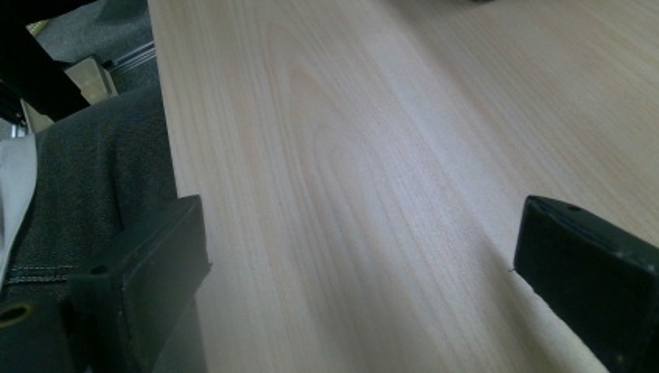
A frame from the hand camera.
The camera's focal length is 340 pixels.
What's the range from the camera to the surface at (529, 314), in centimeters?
about 10.4 cm

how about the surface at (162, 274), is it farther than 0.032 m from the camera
yes

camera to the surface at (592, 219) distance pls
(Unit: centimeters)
about 7.3 cm

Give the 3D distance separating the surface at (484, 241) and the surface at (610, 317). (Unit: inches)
about 2.0 in

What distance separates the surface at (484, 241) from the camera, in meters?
about 0.116 m

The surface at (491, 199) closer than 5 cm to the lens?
no

